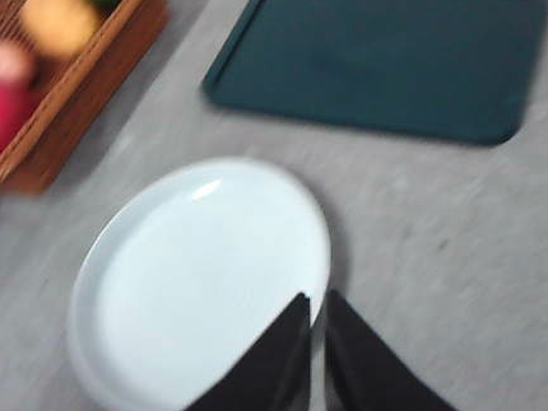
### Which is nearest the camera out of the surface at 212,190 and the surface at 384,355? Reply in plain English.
Looks like the surface at 384,355.

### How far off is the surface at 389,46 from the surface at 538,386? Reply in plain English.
About 27.4 cm.

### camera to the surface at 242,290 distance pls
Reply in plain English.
Somewhere near 39.0 cm.

